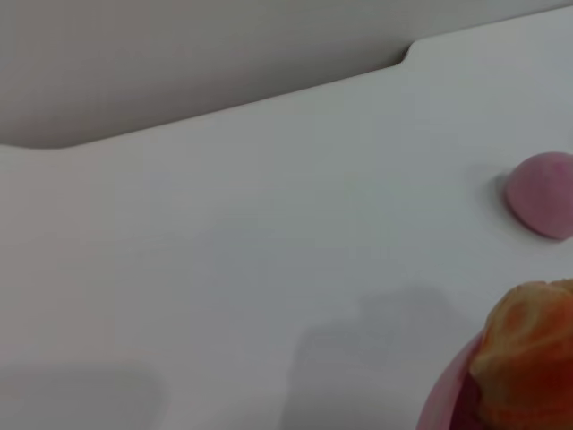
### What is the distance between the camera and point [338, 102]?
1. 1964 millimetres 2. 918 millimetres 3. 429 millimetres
3.

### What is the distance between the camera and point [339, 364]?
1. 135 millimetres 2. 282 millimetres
2.

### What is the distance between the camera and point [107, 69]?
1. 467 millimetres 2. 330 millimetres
2.

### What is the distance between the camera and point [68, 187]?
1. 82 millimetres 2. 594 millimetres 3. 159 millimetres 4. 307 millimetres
4.

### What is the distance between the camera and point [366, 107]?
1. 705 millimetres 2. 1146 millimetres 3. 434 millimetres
3.

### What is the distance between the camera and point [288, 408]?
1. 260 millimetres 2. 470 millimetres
1.

